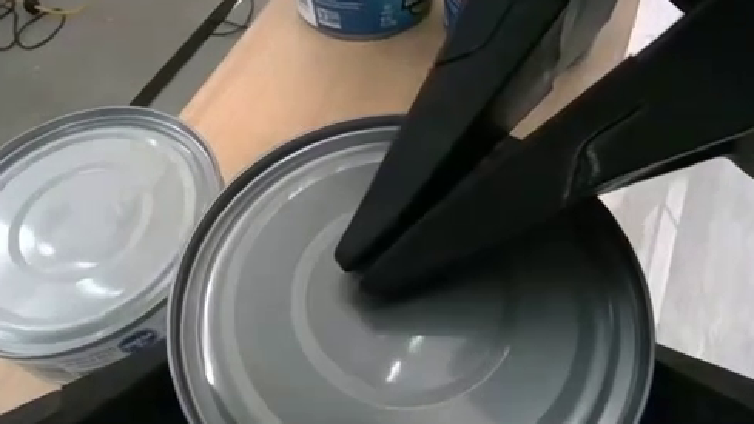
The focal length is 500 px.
What is the lateral distance, with direction, from the gripper tips to the tuna can at pixel x=429, y=412? right 2 millimetres
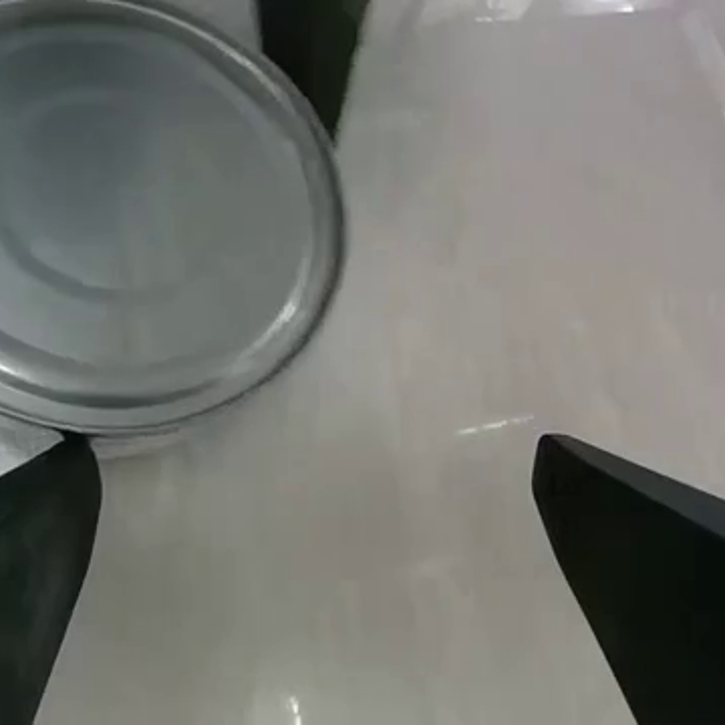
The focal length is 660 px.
What is the lateral distance, with direction, from the gripper tips to the silver-lidded can? left 45 millimetres
